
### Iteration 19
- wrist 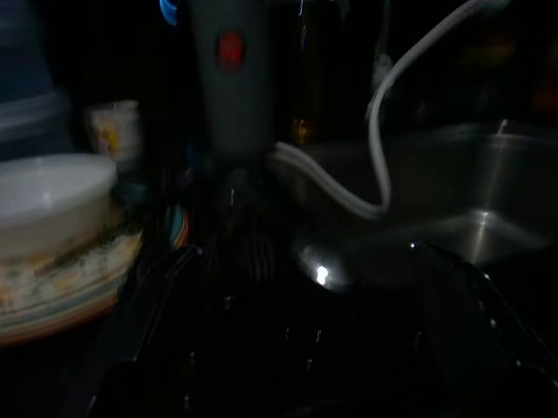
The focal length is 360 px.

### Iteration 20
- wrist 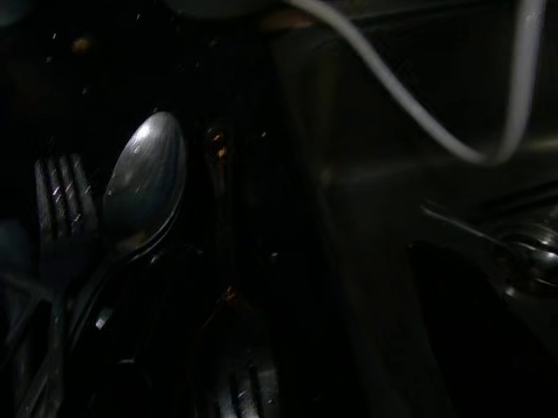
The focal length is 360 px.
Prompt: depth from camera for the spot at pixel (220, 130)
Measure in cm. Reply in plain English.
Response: 18.2 centimeters or so.

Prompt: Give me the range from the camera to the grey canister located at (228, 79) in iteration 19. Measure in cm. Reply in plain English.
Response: It's 50.2 centimeters away.

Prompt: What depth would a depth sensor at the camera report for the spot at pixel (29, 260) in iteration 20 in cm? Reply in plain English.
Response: Roughly 13.0 centimeters.

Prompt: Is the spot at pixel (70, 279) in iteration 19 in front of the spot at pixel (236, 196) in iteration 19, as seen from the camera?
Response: yep

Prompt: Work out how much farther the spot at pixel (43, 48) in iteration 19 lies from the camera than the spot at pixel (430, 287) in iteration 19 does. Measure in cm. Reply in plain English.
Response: 38.9 centimeters, approximately.

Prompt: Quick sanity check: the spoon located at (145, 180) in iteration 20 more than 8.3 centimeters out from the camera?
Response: yep

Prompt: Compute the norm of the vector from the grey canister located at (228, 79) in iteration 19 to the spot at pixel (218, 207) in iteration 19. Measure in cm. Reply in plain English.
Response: 23.1 centimeters

